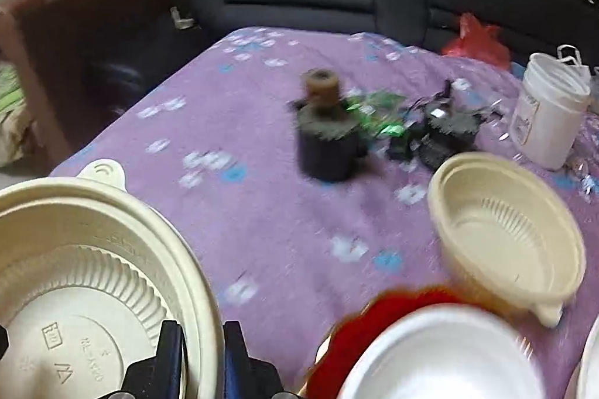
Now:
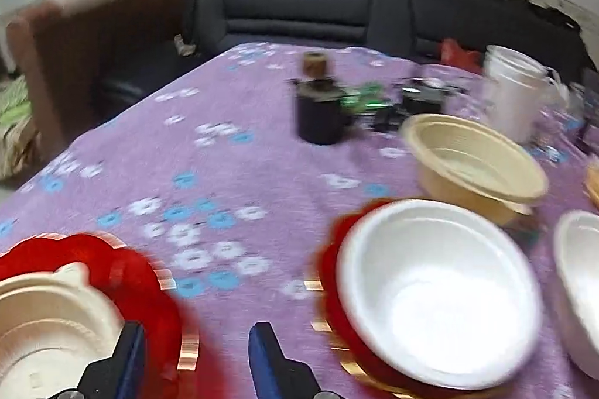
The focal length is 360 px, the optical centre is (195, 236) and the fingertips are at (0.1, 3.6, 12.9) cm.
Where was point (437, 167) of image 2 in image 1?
[464, 259]
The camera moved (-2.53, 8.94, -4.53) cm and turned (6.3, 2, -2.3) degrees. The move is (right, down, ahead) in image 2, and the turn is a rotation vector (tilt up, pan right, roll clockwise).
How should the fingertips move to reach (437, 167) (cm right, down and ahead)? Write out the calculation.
Same point in image 1: (464, 259)
Lens distortion: too large to triangulate
Depth ≈ 22.0 cm
Right of the camera ≈ 18.0 cm
Down from the camera ≈ -5.2 cm
Offset = (right, down, depth) - fingertips = (18.0, -5.2, 22.0) - (0.1, 3.6, 12.9) = (17.9, -8.8, 9.1) cm
Between the fingers? no
